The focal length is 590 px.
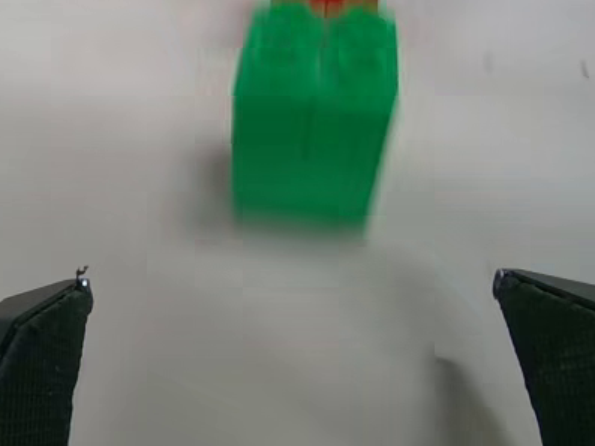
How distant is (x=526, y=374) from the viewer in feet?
0.31

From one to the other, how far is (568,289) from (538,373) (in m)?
0.01

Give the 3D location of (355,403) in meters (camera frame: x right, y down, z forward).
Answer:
(0.011, 0.034, 0.111)

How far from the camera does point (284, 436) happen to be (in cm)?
10.5

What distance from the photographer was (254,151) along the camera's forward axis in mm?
130

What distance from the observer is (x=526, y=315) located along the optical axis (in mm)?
96

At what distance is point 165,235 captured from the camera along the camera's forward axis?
0.14 meters

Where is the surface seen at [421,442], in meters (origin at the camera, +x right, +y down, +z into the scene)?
(0.022, 0.040, 0.107)

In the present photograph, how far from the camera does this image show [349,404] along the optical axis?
11.1cm

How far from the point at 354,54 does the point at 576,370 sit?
0.248 ft

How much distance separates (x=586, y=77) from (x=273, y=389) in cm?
15.3

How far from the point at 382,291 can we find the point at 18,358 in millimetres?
82

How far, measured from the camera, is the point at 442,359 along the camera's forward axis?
0.12 metres

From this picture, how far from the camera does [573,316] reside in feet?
0.27

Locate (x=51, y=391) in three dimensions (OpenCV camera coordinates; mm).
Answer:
(-33, 23, 76)

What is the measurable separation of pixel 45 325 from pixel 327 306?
0.06 m

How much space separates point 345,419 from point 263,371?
0.059ft

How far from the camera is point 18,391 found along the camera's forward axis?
0.215 ft
